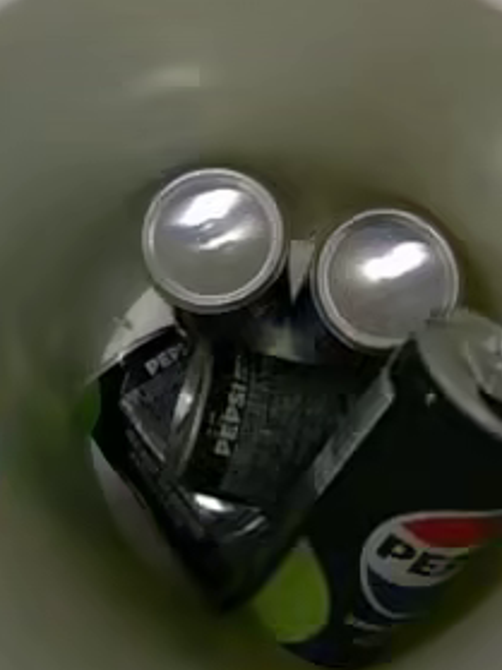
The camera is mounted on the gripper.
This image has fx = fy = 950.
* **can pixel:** x=459, y=491
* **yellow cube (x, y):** Not in view.
